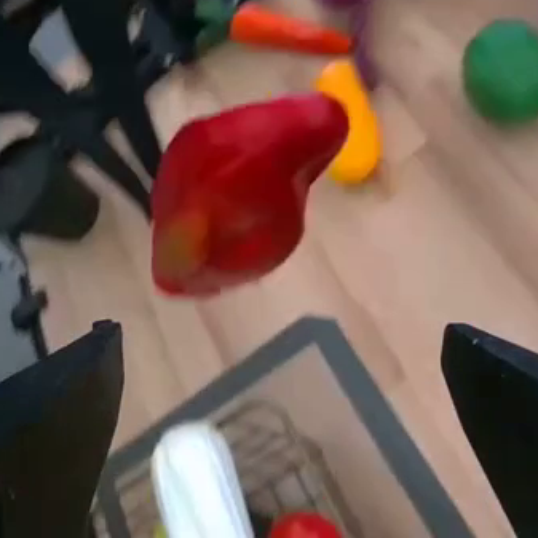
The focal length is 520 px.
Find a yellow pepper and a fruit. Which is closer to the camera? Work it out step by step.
Yellow pepper: at (339, 67), depth ~ 47.6 cm
Fruit: at (506, 59), depth ~ 38.7 cm
Compare the depths: 38.7 < 47.6
Closer: fruit
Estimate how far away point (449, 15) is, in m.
0.493
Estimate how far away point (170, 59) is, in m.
0.638
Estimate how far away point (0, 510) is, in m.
0.062
